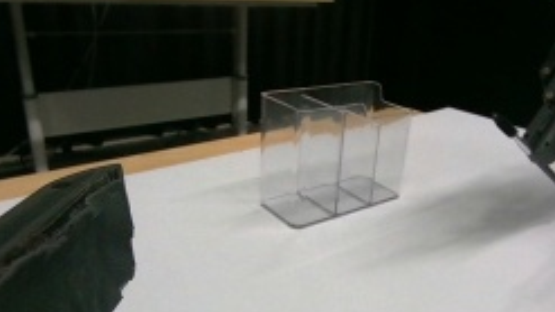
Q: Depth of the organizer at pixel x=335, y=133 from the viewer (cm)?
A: about 39.0 centimeters
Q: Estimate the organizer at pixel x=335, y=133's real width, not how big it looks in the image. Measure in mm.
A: about 134 millimeters
